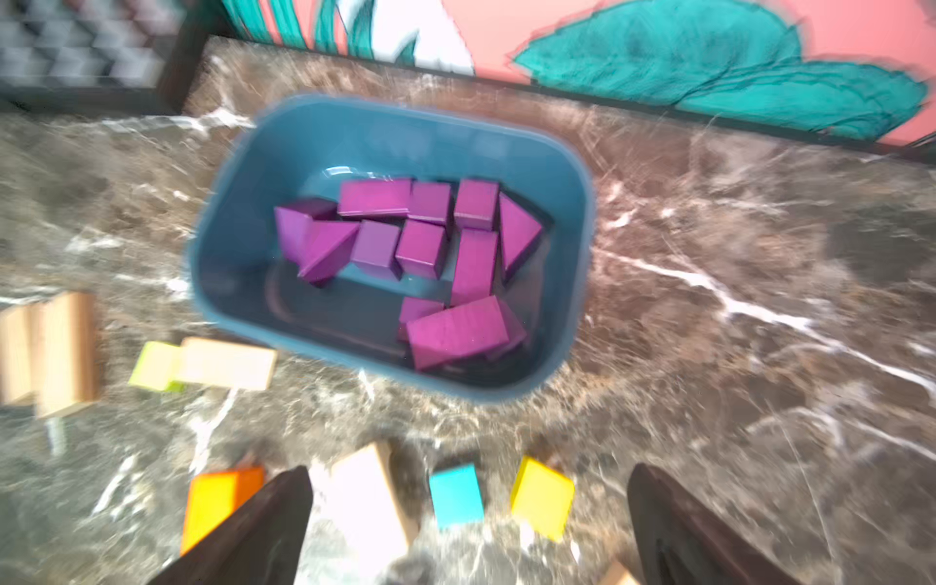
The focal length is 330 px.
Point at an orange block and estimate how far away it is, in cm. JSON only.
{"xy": [219, 492], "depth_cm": 20.4}
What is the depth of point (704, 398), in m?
0.225
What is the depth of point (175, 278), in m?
0.281
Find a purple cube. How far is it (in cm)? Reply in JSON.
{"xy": [420, 250], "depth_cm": 23.5}
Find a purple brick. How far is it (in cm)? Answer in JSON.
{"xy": [473, 283], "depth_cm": 24.1}
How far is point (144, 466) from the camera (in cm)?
24.0
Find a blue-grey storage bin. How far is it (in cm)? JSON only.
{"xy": [320, 141], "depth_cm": 26.3}
